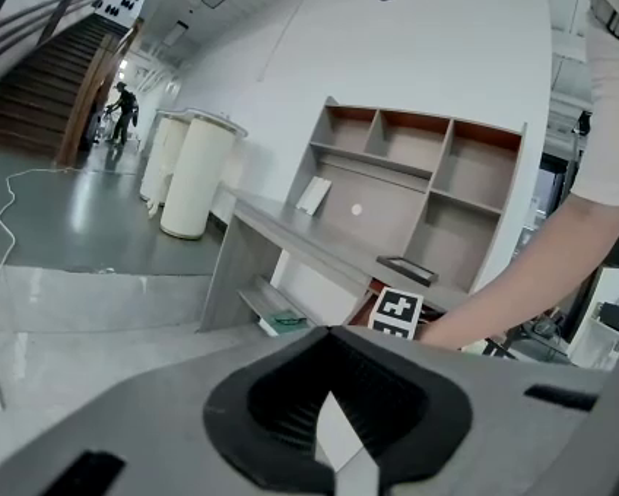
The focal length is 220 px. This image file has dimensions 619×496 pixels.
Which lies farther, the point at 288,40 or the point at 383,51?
the point at 288,40

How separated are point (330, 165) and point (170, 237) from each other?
1023mm

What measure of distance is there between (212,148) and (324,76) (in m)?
0.821

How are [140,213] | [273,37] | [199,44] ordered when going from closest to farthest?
[140,213] < [273,37] < [199,44]

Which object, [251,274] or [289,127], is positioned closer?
[251,274]

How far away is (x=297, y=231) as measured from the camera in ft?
1.935

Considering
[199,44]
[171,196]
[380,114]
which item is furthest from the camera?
[199,44]

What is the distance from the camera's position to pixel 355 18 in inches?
38.88

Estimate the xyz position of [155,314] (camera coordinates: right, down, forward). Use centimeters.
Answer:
(-69.8, 31.6, 89.7)

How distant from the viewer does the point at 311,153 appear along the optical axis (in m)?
1.041

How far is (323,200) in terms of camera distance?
1097 mm

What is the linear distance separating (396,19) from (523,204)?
4.089ft

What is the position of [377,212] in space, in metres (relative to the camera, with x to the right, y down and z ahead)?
(0.296, -0.153, 0.922)

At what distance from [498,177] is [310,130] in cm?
99.0

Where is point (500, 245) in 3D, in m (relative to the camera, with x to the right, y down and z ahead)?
(0.667, 0.011, 0.624)

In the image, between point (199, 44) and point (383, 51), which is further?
point (199, 44)

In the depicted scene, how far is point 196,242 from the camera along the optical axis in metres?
1.296

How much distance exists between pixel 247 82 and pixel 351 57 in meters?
1.118

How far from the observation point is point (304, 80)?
122.4 centimetres

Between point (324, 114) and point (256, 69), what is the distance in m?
1.269

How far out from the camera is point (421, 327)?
304 millimetres

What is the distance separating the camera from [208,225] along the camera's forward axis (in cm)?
169.1

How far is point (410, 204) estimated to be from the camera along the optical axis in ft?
2.732
